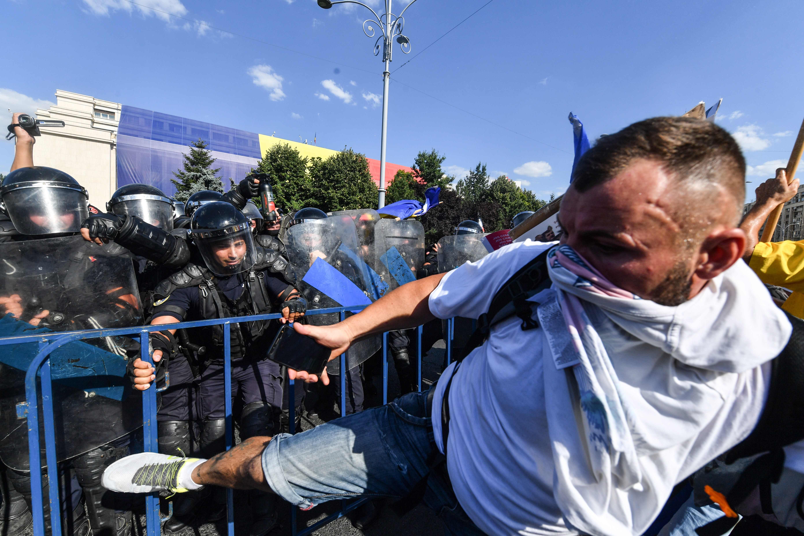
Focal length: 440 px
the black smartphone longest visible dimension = 0.16 m
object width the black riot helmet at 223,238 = 0.27 m
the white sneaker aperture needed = 0.12 m
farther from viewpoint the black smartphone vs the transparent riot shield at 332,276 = the transparent riot shield
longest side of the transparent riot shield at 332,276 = 0.72 m
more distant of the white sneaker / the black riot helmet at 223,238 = the black riot helmet
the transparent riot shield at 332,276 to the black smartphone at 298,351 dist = 0.79 m
